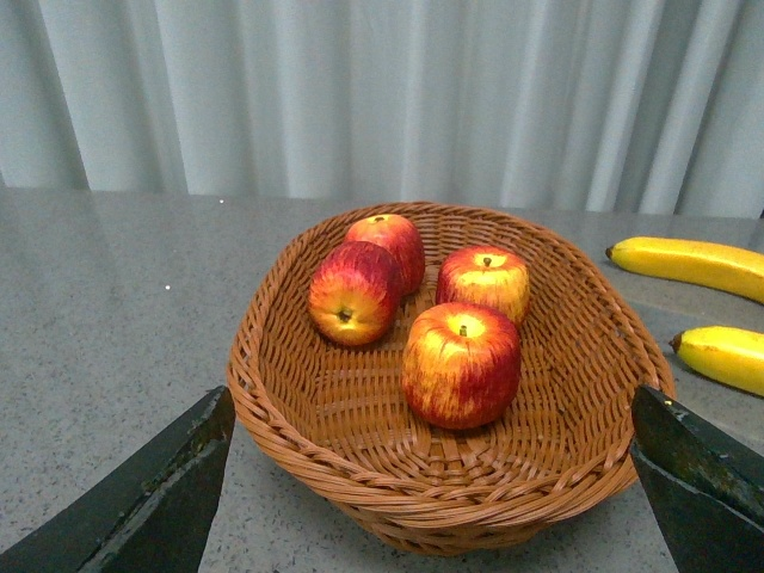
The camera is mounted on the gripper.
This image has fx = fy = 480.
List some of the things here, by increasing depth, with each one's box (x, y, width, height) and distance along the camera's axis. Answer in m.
1. red apple: [401, 302, 119, 128], 0.246 m
2. brown wicker basket: [227, 202, 449, 353], 0.286 m
3. red apple: [308, 241, 94, 105], 0.318 m
4. red apple: [436, 246, 94, 81], 0.324 m
5. yellow banana: [670, 326, 94, 70], 0.328 m
6. red apple: [345, 214, 80, 81], 0.375 m
7. yellow banana: [605, 236, 159, 67], 0.446 m

